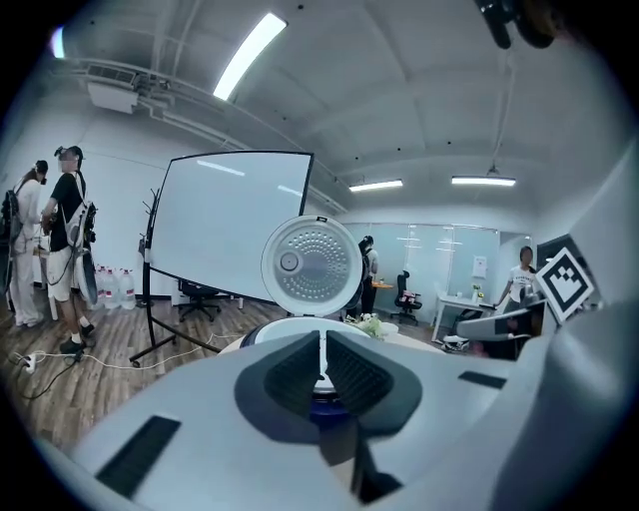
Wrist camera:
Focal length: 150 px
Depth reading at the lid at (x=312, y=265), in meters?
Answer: ~0.39 m.
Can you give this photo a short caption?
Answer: A gripper faces a round, perforated white piece in a room with a whiteboard and several people.
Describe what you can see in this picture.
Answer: Past the dark-tipped jaws of a gripper there is a round white piece dotted with holes, with a whiteboard on a stand, people wearing backpack-like gear, office chairs and a wood-look floor in the room beyond.
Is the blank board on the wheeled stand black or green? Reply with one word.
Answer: White
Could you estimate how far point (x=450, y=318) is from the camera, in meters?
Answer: ~2.49 m.
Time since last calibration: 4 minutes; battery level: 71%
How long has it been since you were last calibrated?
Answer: 4 minutes
